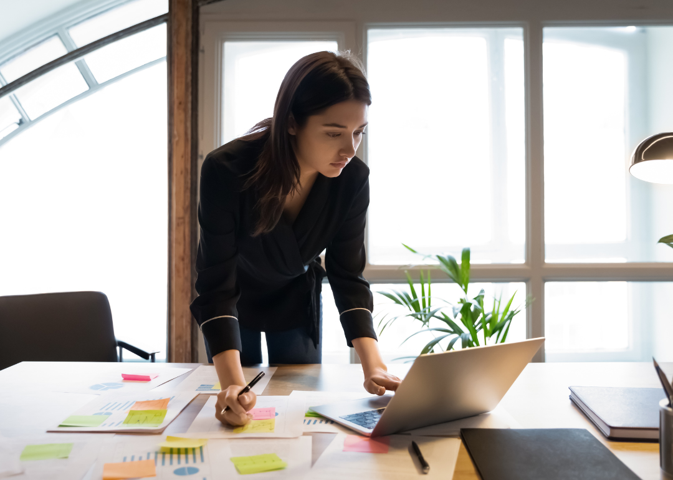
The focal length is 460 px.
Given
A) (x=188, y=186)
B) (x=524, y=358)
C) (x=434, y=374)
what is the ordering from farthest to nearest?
(x=188, y=186) → (x=524, y=358) → (x=434, y=374)

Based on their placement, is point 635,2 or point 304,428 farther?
point 635,2

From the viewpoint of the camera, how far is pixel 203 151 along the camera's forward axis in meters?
2.72

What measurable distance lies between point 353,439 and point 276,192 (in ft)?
2.04

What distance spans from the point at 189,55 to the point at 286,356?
2.03 meters

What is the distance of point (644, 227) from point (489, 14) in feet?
5.33

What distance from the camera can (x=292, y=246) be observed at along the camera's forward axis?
1.34 meters

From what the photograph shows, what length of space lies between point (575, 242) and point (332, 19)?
1991 millimetres

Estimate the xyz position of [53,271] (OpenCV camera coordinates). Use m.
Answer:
(-1.82, 0.20, 2.96)

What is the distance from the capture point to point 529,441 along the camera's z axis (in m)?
0.79

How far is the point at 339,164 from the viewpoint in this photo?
1.16 metres

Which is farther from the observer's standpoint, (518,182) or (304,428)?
(518,182)

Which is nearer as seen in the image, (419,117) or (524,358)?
(524,358)

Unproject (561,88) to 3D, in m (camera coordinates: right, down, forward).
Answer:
(1.38, -0.93, 2.81)

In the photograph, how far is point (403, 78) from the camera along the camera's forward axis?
2816mm

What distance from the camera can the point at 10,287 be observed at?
2961mm

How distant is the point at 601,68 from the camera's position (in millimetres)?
2828

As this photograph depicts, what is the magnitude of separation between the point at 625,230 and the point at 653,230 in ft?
0.60

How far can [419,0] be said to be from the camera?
2721 mm

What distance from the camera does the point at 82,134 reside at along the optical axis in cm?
291

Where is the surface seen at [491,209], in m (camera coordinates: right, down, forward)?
(0.96, -0.19, 2.84)

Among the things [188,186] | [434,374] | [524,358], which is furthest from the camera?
[188,186]

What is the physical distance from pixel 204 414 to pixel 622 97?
3054 millimetres
